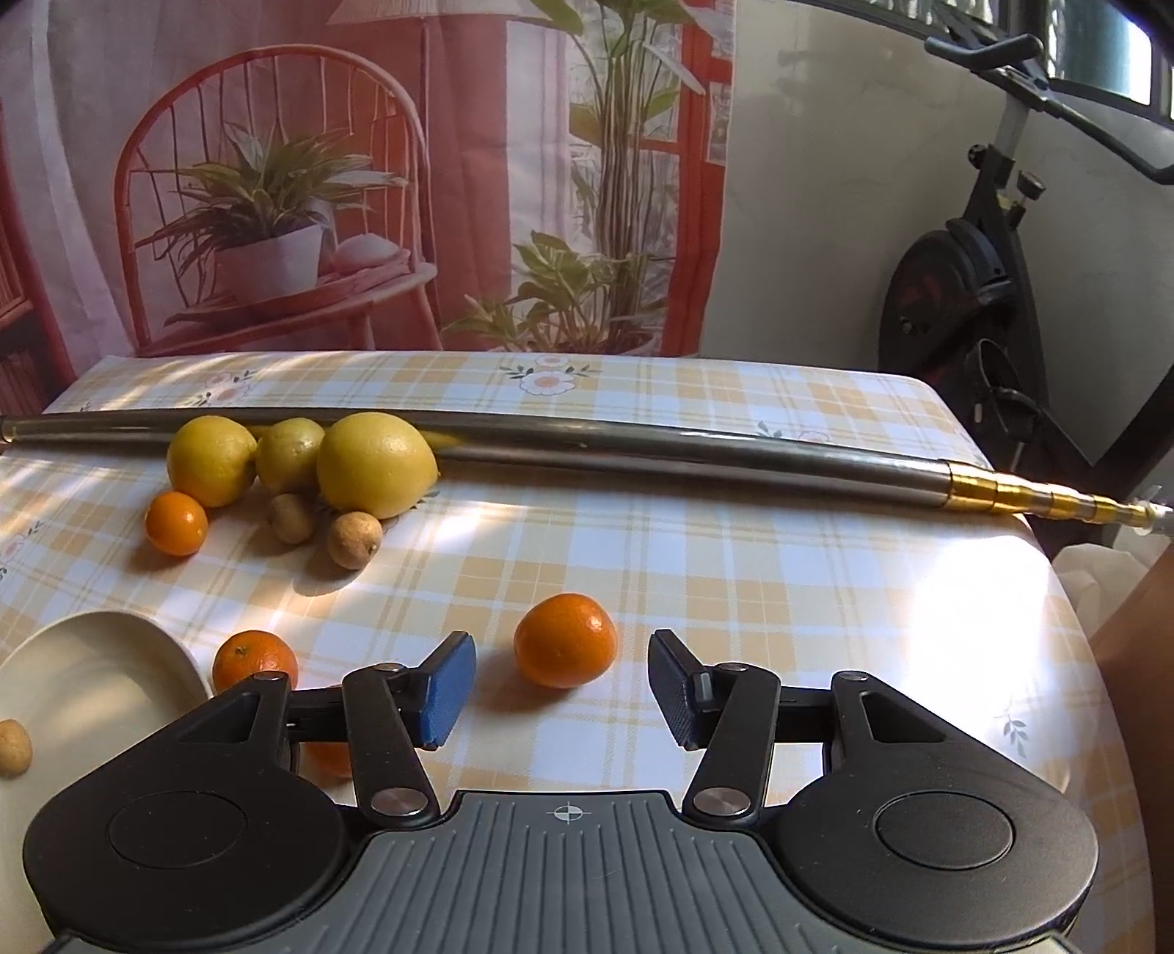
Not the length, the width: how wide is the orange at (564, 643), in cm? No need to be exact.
4cm
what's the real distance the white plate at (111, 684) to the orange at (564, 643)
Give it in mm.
225mm
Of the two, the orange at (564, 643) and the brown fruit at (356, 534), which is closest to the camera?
The orange
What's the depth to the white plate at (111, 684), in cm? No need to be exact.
19cm
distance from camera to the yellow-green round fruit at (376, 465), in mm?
253mm
